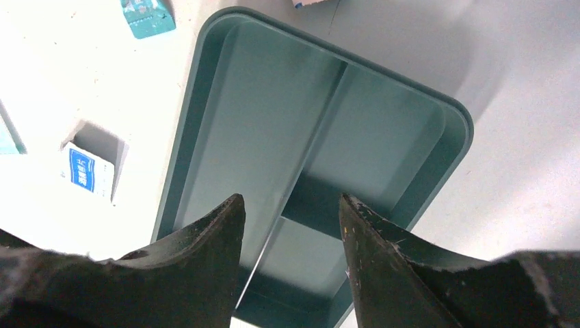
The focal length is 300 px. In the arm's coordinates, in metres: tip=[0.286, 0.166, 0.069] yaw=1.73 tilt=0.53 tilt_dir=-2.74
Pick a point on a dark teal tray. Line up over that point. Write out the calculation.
Dark teal tray: at (307, 126)
Spot straight below the gripper: (303, 161)
Offset right in the image ≈ 0.002 m
Offset up in the image ≈ 0.024 m
Image right, in the arm's axes = (cos(yaw), sin(yaw)) = (cos(1.73), sin(1.73)) = (-0.159, 0.987)
Image up, in the arm's axes = (-sin(yaw), cos(yaw)) = (-0.987, -0.159)
Move = offset right · image right + offset up · image up = 0.002 · (-0.159, 0.987) + 0.024 · (-0.987, -0.159) = (-0.024, -0.002) m
Target = tip + move = (0.286, 0.166) + (-0.024, -0.002) = (0.262, 0.164) m
Distance to move = √((-0.024)² + (-0.002)²) = 0.024 m
Lined up before the move (within 0.02 m)? 0.024 ≥ 0.02, so no
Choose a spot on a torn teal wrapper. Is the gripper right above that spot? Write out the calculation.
Torn teal wrapper: at (148, 15)
Spot straight below the gripper: (303, 161)
Offset right in the image ≈ -0.092 m
Offset up in the image ≈ 0.091 m
Image right, in the arm's axes = (cos(yaw), sin(yaw)) = (cos(1.73), sin(1.73)) = (-0.159, 0.987)
Image up, in the arm's axes = (-sin(yaw), cos(yaw)) = (-0.987, -0.159)
Move = offset right · image right + offset up · image up = -0.092 · (-0.159, 0.987) + 0.091 · (-0.987, -0.159) = (-0.075, -0.105) m
Target = tip + move = (0.286, 0.166) + (-0.075, -0.105) = (0.211, 0.061) m
Distance to move = √((-0.075)² + (-0.105)²) = 0.129 m
Lined up (within 0.02 m)? 0.129 ≥ 0.02, so no
